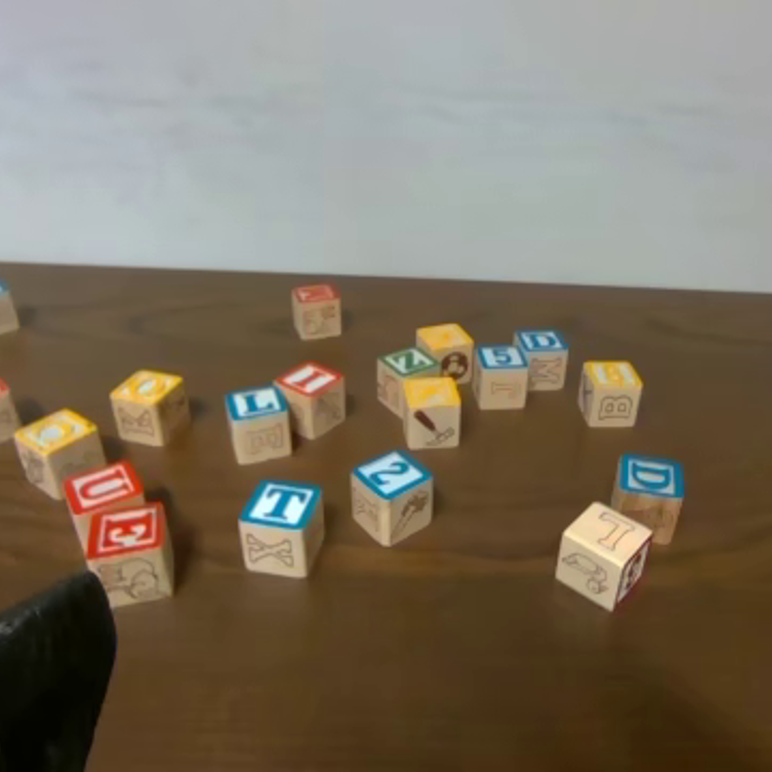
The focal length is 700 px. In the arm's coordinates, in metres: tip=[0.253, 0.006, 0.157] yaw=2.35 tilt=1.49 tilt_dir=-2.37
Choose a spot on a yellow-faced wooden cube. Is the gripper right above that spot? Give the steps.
Yellow-faced wooden cube: pixel (58, 442)
Where the gripper would land: below the image
Offset right in the image ~ -0.195 m
Offset up in the image ~ 0.221 m
Image right, in the arm's axes = (cos(yaw), sin(yaw)) = (cos(2.35), sin(2.35)) = (-0.703, 0.711)
Image up, in the arm's axes = (-sin(yaw), cos(yaw)) = (-0.711, -0.703)
Move = offset right * image right + offset up * image up = -0.195 * (-0.703, 0.711) + 0.221 * (-0.711, -0.703) = (-0.020, -0.294) m
Target = tip + move = (0.253, 0.006) + (-0.020, -0.294) = (0.233, -0.288) m
Distance to move = sqrt((-0.020)**2 + (-0.294)**2) = 0.295 m
Lined up (within 0.02 m)? 0.295 >= 0.02, so no
